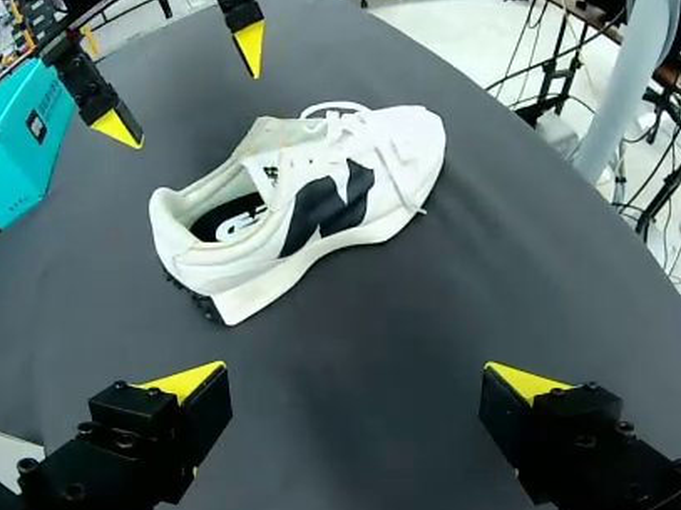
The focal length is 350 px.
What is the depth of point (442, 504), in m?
0.193
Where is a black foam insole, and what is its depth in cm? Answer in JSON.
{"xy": [204, 228], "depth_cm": 26.2}
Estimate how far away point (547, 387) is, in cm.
8.5
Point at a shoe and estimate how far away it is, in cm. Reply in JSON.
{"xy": [310, 189], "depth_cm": 25.0}
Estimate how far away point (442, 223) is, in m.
0.327
